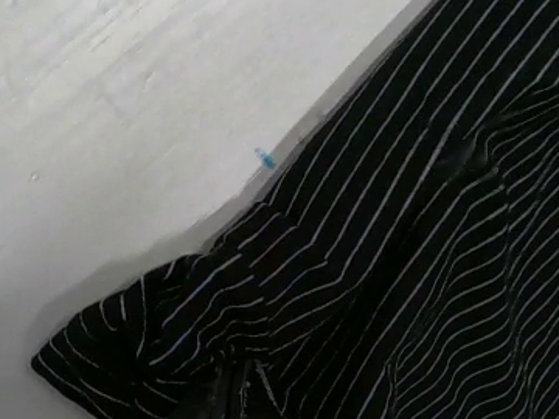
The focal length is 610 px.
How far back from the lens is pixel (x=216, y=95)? About 14.4 cm.
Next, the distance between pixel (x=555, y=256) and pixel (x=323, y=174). That's roughly 7.8 cm.
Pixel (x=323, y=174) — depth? Pixel (x=323, y=174) sits about 15.1 cm away.
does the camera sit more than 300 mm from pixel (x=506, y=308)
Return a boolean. false
